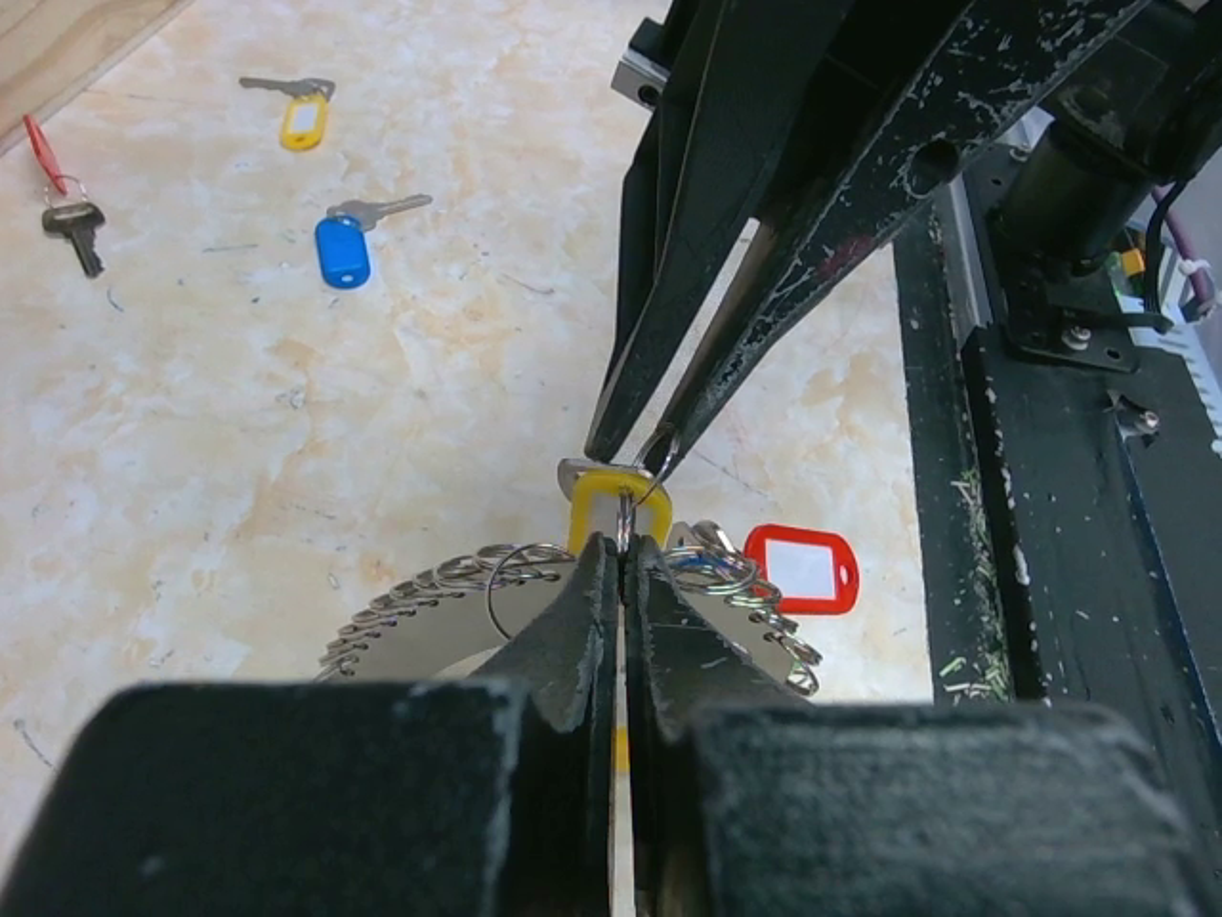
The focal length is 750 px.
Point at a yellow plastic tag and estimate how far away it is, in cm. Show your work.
Location: (596, 491)
Opposite edges: (571, 511), (671, 511)
Size in pixels = 671 - 571 = 100 px
Physical size ~ 2.2 cm
Depth = focal length * physical size / size in pixels = 750 * 2.2 / 100 = 16.5 cm
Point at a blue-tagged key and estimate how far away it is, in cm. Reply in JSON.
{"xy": [337, 234], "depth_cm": 35.8}
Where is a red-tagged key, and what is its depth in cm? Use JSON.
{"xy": [44, 153], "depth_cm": 35.1}
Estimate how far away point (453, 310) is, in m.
0.35
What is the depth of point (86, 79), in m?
0.41
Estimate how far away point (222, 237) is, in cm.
35.4
